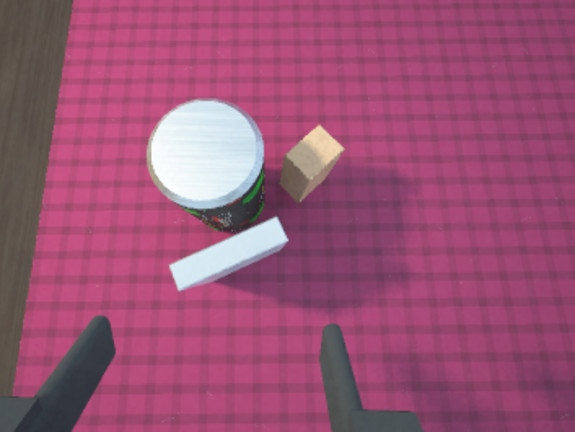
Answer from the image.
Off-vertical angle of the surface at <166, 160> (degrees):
90°
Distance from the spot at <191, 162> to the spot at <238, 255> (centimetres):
5.8 cm
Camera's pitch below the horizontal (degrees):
80°
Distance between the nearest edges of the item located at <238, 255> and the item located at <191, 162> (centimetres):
1.5 cm
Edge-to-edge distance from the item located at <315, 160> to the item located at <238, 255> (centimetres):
3.7 cm
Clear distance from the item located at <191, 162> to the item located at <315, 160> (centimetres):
1.6 cm
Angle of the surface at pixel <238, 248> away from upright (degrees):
90°
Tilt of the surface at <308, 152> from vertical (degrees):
90°
